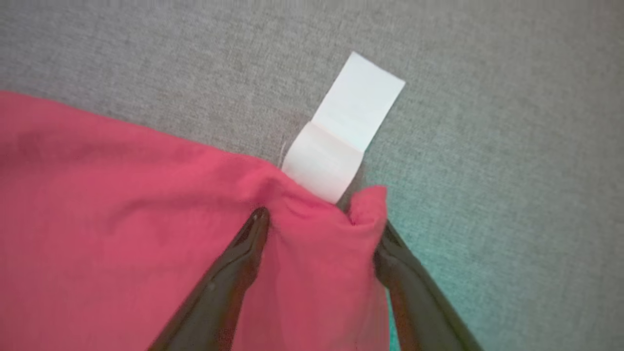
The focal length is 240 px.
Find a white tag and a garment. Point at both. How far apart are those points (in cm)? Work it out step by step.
White tag: at (325, 151), depth ≈ 9.7 cm
Garment: at (128, 201), depth ≈ 10.2 cm
Gap across the image ≈ 8.7 cm
Depth gap = 10.2 − 9.7 = 0.5 cm
Straight-line distance = √(gap across the image² + depth gap²) = √(8.7² + 0.5²) = 8.7 cm
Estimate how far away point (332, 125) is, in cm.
9.9
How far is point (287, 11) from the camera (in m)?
0.10
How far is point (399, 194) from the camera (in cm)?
10.1
